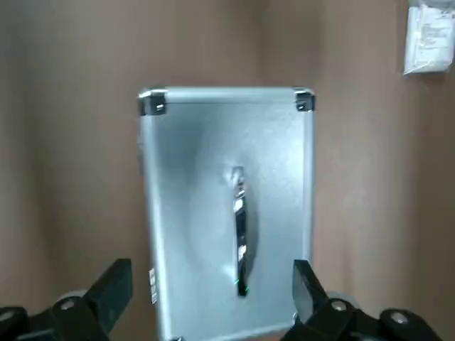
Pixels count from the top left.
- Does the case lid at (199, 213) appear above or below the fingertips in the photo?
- Above.
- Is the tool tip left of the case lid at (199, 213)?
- No.
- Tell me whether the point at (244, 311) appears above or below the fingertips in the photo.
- Below.
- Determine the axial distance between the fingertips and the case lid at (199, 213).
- About 8.7 centimetres.
